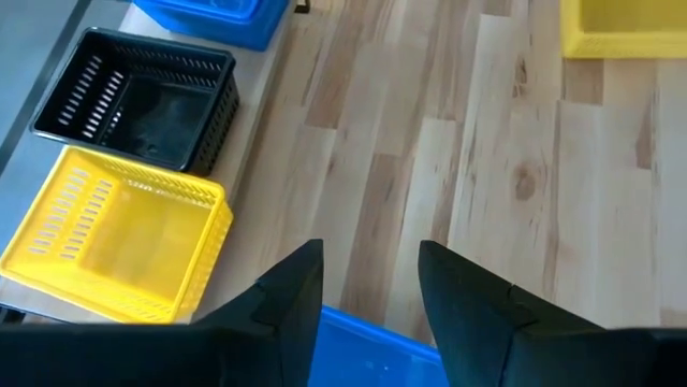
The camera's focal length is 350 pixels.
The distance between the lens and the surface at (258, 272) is 34.8 centimeters.
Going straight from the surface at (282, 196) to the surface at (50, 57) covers 189.3 centimeters.
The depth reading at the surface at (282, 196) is 36.8 centimeters.
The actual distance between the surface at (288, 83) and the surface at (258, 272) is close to 21.8 centimeters.
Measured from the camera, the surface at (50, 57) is 158.8 centimeters away.
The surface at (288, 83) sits 40.8 centimeters from the camera.
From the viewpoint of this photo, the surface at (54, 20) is 164.9 centimeters away.
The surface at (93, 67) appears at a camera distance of 33.8 centimeters.
